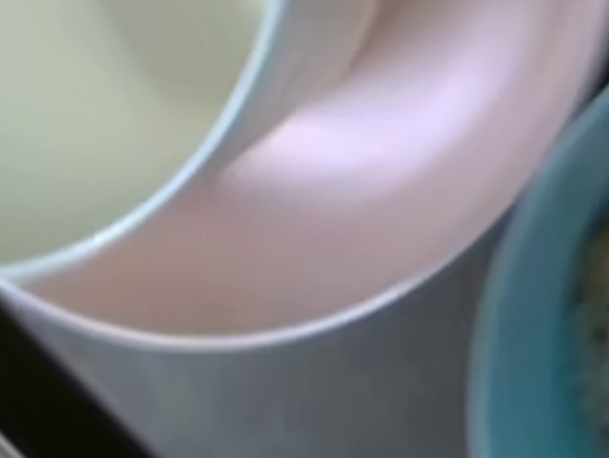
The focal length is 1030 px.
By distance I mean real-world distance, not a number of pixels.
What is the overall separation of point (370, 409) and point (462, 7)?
7.5cm

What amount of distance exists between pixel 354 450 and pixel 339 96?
0.220ft

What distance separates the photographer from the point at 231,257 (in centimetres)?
17.1

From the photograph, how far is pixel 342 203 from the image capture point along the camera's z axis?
17.7 cm

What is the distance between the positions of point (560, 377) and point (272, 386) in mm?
55

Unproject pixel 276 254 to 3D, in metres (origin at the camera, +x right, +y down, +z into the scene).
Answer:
(-0.004, 0.004, 0.169)

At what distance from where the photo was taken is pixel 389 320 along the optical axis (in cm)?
18.9

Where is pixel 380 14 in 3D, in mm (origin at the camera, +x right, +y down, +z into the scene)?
(14, -37, 180)

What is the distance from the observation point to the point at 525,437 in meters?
0.176

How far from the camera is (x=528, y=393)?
17.7cm

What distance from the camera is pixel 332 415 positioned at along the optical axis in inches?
7.69

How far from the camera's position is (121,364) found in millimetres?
206

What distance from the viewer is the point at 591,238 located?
0.577ft

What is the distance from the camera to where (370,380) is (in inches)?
7.55

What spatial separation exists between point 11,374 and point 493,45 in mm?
117

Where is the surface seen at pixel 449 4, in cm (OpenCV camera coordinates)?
(2.5, -3.8, 17.5)
